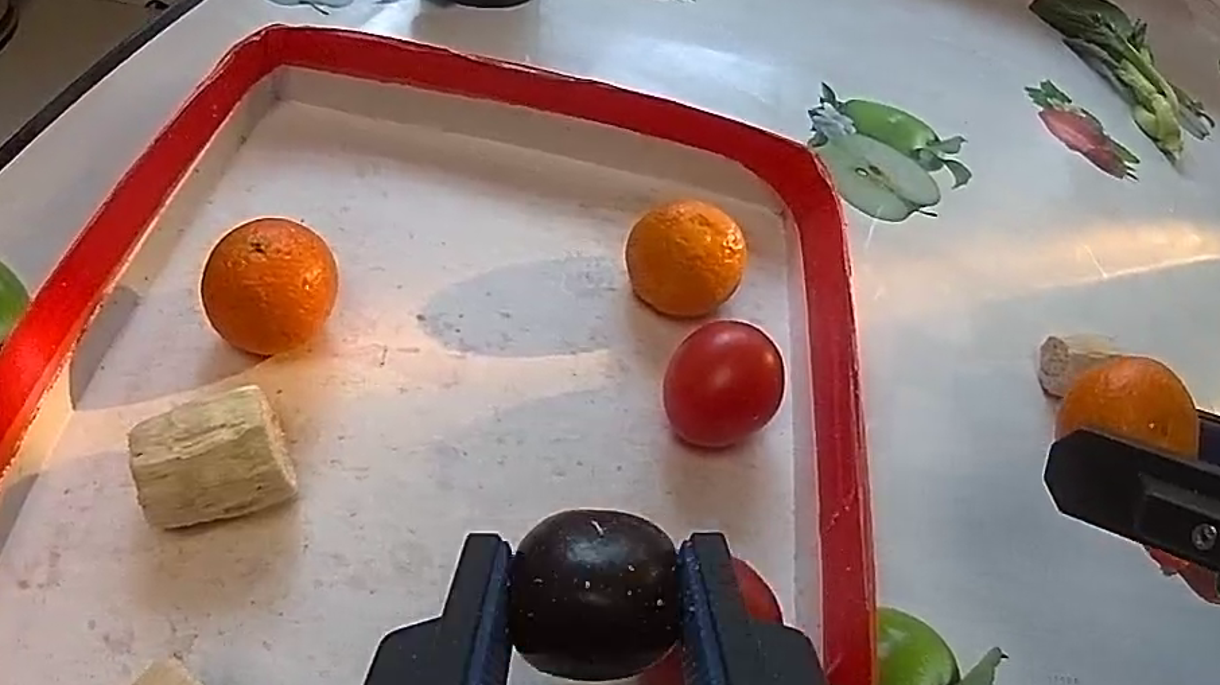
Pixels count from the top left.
### After exchanging the positions of the dark purple plum and the red tomato @ (725, 381), would the camera see the red tomato @ (725, 381) as the more distant of the two?
A: no B: yes
A

### With a gradient filter shading the upper part of the frame, which of the dark purple plum or the red tomato @ (725, 381) receives heavier shading?
A: the red tomato B: the dark purple plum
A

### Poking the red-rimmed tray @ (830, 325) so it moves toward the image's vertical centre line: right or left side?
A: left B: right
B

### To centre the red-rimmed tray @ (830, 325) in a zoomed-in view, which direction should the view window pan, left or right?
A: right B: left
A

